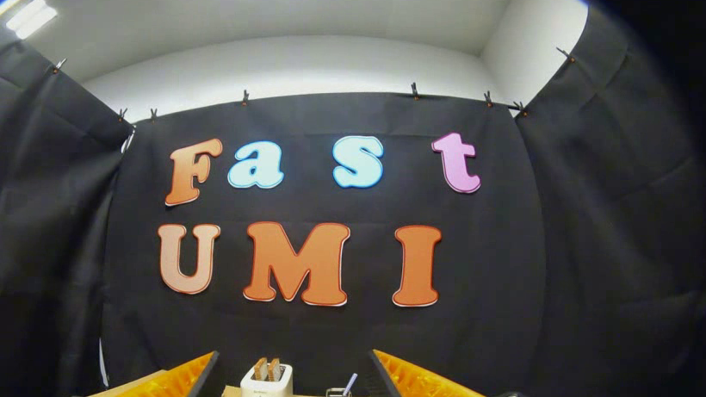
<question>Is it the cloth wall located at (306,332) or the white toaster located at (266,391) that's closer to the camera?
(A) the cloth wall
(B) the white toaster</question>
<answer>(B)</answer>
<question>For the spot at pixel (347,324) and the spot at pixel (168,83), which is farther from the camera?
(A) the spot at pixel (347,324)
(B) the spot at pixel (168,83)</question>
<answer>(B)</answer>
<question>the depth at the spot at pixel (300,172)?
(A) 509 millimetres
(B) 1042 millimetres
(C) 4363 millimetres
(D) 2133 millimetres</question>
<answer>(B)</answer>
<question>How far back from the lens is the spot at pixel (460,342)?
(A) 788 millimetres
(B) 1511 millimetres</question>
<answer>(A)</answer>
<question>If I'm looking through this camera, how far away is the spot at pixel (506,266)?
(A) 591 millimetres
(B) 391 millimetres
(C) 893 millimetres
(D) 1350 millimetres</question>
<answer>(C)</answer>
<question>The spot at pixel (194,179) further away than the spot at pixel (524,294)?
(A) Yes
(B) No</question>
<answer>(A)</answer>
